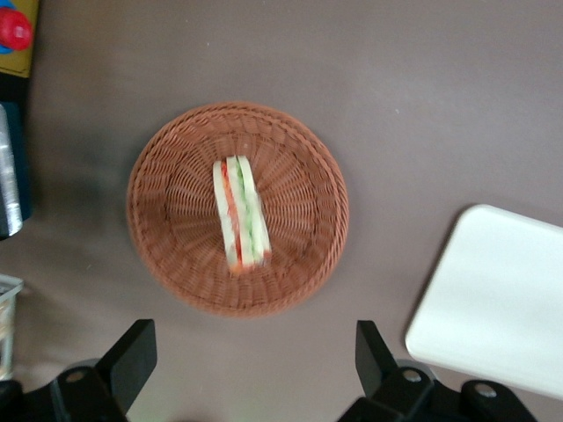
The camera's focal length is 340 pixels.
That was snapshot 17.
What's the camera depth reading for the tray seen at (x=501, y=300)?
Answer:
About 21 in
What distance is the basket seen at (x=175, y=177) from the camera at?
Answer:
About 19 in
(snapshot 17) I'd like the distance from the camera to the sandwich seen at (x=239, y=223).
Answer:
About 16 in
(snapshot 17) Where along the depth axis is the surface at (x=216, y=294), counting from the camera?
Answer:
About 20 in
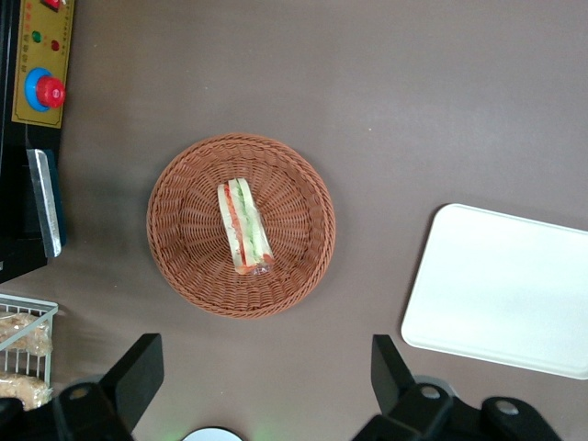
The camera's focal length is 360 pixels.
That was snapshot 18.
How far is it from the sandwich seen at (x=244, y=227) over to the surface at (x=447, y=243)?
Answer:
About 14 in
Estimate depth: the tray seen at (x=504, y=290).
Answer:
About 25 in
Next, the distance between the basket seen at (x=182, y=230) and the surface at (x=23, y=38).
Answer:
About 13 in
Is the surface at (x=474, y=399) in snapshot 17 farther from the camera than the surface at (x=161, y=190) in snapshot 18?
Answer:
No
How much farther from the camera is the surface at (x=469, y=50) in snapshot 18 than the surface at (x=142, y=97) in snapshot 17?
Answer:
3 in
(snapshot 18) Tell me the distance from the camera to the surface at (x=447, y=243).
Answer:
About 24 in
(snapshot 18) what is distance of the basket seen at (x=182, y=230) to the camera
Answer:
About 24 in
